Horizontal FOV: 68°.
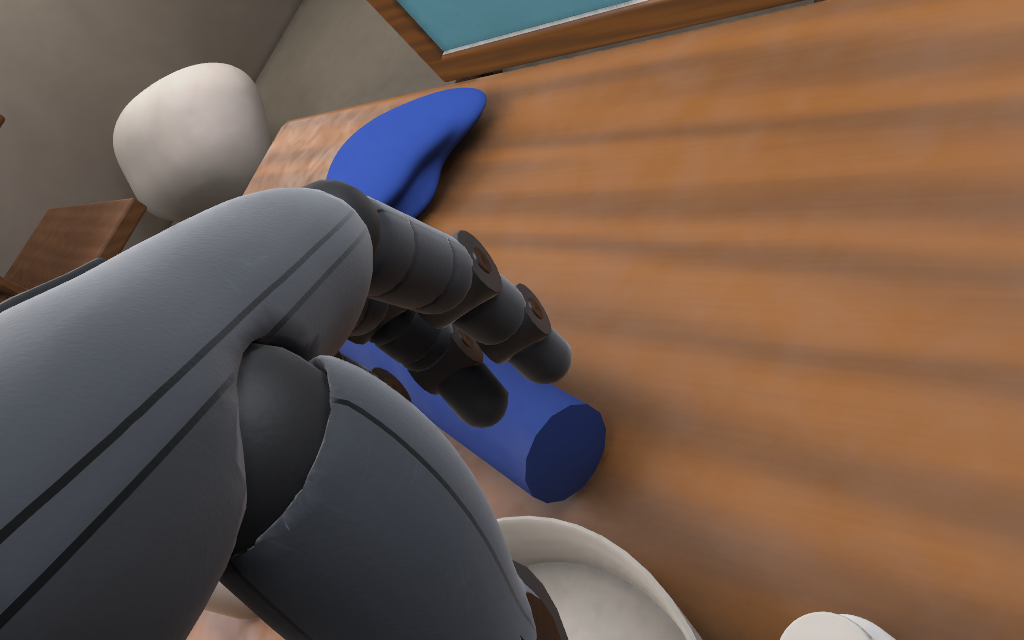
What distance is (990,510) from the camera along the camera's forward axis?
315 mm

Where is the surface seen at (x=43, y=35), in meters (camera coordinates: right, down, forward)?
(-1.799, -1.092, 2.921)

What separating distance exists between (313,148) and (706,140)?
20.83 inches

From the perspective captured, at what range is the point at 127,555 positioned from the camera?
6.2 cm

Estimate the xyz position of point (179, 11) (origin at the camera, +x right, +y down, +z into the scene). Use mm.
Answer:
(-1436, -1333, 3286)

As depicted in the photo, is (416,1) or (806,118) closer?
(806,118)

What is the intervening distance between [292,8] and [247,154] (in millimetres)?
1354

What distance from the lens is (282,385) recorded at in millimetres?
85

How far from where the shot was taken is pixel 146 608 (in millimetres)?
63

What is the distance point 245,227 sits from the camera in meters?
0.10

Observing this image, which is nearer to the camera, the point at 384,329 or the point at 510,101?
the point at 384,329

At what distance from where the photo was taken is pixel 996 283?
0.36m

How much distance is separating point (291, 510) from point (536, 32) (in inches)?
77.83

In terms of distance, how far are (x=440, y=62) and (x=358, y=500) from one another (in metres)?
2.23

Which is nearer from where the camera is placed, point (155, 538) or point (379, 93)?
point (155, 538)

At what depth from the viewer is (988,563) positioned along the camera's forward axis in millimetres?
307

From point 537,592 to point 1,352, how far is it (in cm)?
7.6

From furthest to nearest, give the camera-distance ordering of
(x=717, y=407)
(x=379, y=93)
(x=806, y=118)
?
(x=379, y=93) → (x=806, y=118) → (x=717, y=407)

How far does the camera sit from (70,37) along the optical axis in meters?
2.99

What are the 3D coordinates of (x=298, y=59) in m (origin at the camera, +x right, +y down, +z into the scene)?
(-0.942, -1.149, 3.356)

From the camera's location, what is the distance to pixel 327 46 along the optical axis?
3.22 meters

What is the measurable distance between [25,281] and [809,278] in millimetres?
2481

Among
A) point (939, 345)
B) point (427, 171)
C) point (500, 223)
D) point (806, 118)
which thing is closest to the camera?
point (939, 345)
